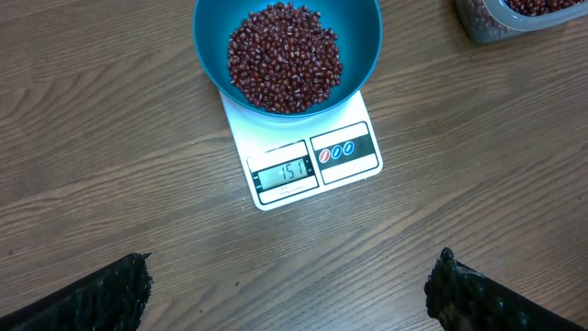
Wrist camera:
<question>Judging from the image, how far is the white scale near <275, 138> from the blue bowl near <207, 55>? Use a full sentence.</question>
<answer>The vector from the white scale near <275, 138> to the blue bowl near <207, 55> has a length of 4.3 inches.</answer>
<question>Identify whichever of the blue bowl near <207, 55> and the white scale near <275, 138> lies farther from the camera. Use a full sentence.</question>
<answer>As for the blue bowl near <207, 55> and the white scale near <275, 138>, the farther away is the white scale.</answer>
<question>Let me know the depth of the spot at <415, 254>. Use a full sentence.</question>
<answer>The picture puts the spot at <415, 254> at a depth of 13.8 inches.</answer>
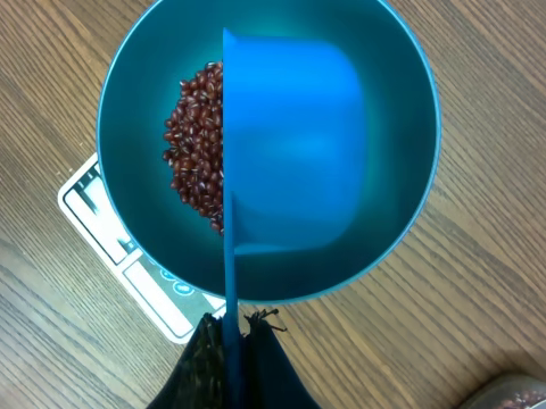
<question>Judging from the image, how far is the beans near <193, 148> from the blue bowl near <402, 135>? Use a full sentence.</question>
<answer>The vector from the beans near <193, 148> to the blue bowl near <402, 135> has a length of 4.8 inches.</answer>
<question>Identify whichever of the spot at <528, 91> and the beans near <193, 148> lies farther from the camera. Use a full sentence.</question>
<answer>As for the spot at <528, 91> and the beans near <193, 148>, the farther away is the spot at <528, 91>.</answer>
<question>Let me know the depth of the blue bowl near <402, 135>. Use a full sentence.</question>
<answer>The picture puts the blue bowl near <402, 135> at a depth of 8.0 inches.</answer>
